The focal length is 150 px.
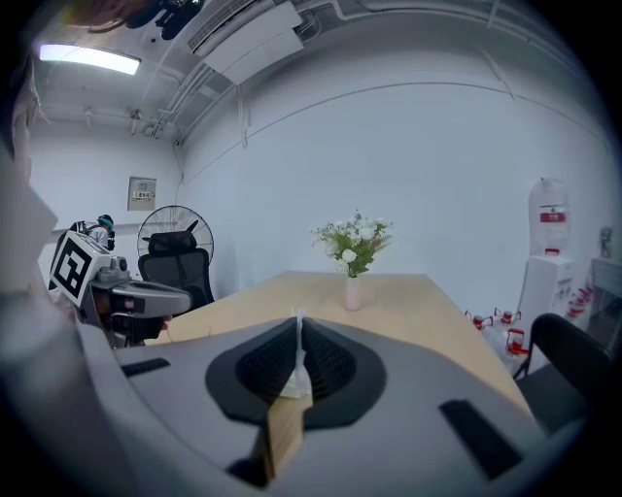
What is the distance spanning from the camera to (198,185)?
68.54 inches

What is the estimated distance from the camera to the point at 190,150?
1831 millimetres

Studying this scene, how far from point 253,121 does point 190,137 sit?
5.466 feet

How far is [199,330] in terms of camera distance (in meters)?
0.388

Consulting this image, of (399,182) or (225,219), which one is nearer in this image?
(399,182)

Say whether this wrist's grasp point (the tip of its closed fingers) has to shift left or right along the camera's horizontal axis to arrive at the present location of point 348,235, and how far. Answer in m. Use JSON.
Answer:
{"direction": "right", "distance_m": 0.122}

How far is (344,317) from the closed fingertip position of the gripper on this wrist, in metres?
0.414

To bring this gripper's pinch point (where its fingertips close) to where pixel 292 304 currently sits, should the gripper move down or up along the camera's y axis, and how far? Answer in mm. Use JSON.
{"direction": "down", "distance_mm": 184}

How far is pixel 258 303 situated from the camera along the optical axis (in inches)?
23.81

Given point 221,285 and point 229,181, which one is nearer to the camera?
point 229,181

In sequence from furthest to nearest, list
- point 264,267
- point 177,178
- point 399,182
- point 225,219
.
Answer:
point 177,178 > point 225,219 > point 264,267 > point 399,182

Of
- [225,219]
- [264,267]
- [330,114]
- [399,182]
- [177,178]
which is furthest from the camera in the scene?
[177,178]

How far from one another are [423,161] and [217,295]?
97.81 inches

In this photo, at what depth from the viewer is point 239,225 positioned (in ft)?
4.606

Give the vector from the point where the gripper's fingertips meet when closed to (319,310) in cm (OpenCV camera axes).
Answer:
(5.9, 18.1, 41.4)

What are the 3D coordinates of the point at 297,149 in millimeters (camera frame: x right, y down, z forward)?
(-59, -776, 1036)

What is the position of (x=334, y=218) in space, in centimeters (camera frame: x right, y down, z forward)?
(19.9, -19.6, 97.2)

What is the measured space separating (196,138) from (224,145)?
3.325 ft

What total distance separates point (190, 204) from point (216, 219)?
0.866m

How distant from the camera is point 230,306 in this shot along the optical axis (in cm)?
57.8

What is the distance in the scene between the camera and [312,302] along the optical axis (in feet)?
1.929

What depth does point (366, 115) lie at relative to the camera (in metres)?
0.772

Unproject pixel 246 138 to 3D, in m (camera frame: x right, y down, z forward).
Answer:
(-0.617, -1.148, 1.265)

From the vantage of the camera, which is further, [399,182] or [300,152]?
[300,152]

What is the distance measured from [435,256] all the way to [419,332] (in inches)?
25.12

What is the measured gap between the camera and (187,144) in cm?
187.6

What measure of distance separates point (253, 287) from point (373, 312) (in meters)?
0.647
